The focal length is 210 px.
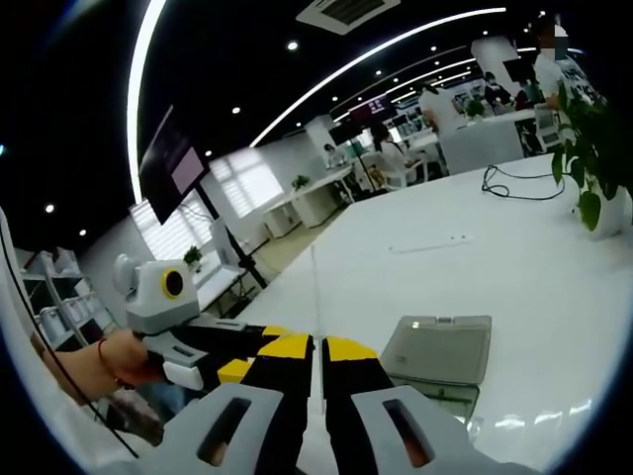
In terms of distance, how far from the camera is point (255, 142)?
17.351 feet

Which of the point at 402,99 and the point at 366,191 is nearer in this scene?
the point at 366,191

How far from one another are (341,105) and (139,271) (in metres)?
6.606

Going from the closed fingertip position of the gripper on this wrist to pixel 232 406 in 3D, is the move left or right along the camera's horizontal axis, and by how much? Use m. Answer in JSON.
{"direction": "left", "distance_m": 0.031}

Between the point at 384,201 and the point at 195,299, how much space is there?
1.020 meters

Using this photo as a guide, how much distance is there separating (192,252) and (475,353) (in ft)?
11.043

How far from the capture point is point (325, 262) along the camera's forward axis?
77.0 centimetres

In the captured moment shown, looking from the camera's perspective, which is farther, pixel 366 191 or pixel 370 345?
pixel 366 191

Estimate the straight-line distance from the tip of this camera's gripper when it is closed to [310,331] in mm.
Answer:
379

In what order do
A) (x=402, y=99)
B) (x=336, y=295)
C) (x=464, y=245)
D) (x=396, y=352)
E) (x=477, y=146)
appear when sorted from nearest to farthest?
(x=396, y=352)
(x=464, y=245)
(x=336, y=295)
(x=477, y=146)
(x=402, y=99)

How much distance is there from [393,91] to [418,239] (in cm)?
669.4

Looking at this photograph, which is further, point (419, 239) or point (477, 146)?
point (477, 146)

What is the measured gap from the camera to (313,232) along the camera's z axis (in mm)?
4018

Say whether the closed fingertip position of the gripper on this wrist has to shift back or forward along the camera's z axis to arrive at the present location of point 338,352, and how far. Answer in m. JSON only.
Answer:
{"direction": "back", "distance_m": 0.037}

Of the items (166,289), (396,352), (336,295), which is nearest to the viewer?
(166,289)

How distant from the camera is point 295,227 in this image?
517.5 cm

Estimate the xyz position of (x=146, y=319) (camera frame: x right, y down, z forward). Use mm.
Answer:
(-143, 64, 124)

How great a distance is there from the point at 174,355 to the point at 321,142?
6.293m

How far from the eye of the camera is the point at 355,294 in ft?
1.677

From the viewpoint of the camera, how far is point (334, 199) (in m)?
4.456

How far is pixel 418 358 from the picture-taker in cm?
24.4

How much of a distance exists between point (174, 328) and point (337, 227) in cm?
95.7

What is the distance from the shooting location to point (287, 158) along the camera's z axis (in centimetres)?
606.0

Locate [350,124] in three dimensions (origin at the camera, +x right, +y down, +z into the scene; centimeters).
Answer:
(58.8, -206.7, 321.9)

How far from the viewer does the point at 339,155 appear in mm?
3992

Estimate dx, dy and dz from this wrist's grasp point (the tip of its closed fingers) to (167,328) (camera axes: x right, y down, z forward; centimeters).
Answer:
(-13.9, 1.6, 1.7)

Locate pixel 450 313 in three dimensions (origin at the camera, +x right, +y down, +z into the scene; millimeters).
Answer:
(238, 126, 303)
